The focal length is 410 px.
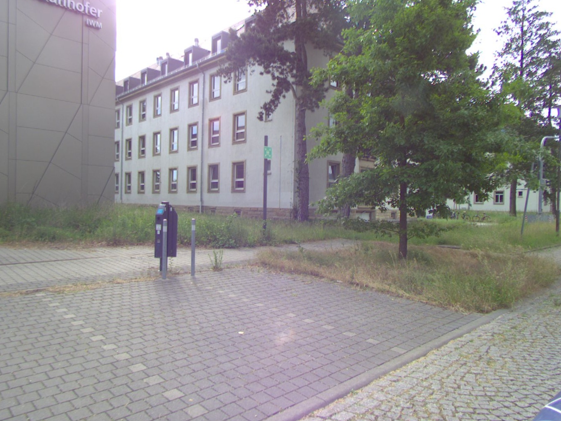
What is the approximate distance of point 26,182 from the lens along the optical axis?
47.6ft

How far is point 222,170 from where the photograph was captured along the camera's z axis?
1203 inches

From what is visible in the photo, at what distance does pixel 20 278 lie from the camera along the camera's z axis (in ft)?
22.1

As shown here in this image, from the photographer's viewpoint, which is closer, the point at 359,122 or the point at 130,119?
the point at 359,122

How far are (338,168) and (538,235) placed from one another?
14197mm

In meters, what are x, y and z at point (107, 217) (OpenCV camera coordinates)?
(-6.11, 0.23, 13.83)

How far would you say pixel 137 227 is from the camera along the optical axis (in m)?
12.5

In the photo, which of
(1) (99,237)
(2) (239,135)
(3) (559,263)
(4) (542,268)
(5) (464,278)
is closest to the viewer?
(5) (464,278)

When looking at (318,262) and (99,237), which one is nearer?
(318,262)

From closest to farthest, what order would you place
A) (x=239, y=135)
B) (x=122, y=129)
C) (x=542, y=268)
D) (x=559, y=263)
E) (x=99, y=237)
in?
(x=542, y=268) < (x=559, y=263) < (x=99, y=237) < (x=239, y=135) < (x=122, y=129)

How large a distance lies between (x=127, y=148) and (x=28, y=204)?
28.7 metres

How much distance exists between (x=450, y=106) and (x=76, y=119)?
44.3 feet

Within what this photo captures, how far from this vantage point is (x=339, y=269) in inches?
331

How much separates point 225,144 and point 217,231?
18.6 meters

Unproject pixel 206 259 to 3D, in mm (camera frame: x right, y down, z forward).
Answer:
(-1789, 1133, 9709)

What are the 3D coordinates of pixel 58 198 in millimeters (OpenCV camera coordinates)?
(-8842, -437, 15345)

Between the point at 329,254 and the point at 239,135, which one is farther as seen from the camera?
the point at 239,135

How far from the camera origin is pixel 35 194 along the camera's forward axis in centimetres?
1469

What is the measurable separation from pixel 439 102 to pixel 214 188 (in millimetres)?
23316

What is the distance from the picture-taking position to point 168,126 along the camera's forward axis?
118 feet

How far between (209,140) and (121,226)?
19.9 meters

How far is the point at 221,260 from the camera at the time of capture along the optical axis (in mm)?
9767

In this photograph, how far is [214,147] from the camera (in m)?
31.2
